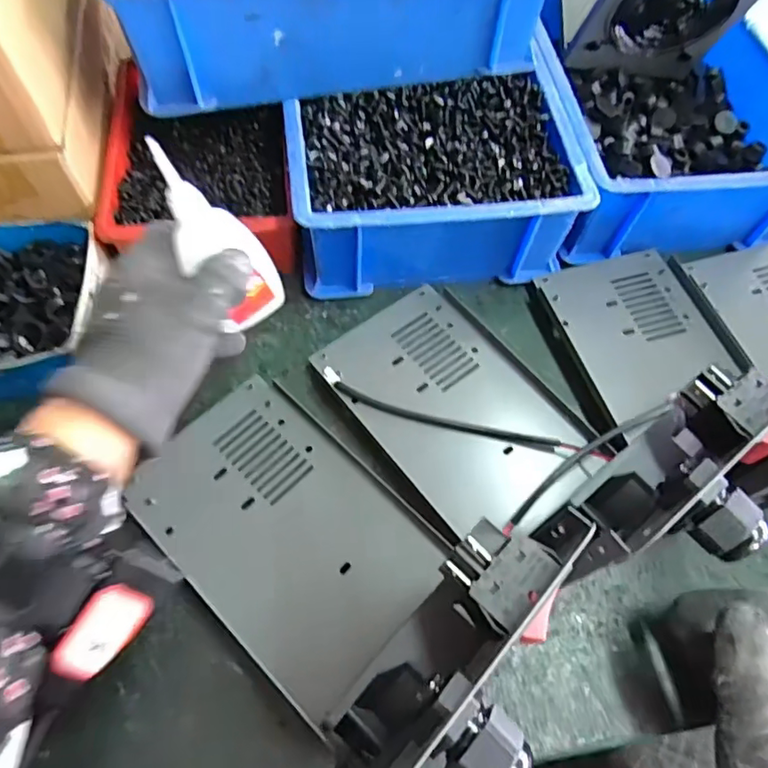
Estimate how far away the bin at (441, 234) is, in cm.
42.1
